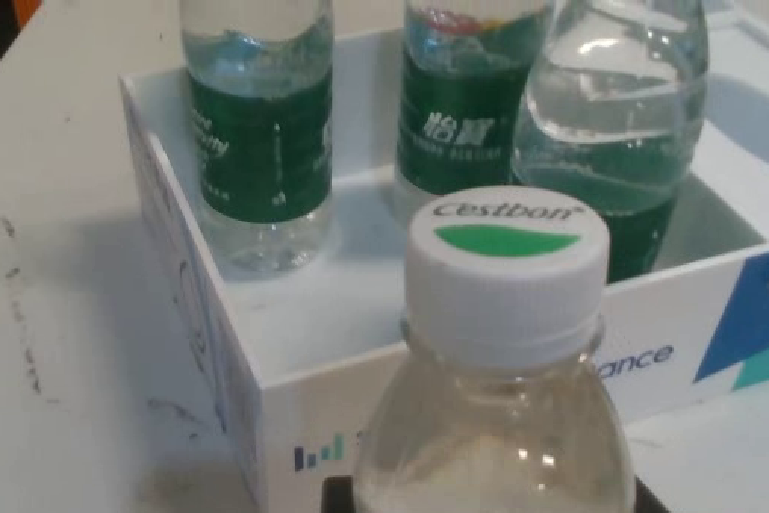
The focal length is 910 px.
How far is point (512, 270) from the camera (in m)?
0.14
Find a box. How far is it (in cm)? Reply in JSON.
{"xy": [298, 351], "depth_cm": 39.5}
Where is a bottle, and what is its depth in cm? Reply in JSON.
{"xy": [258, 53], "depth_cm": 34.8}
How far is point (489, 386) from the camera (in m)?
0.15
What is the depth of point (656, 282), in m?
0.31
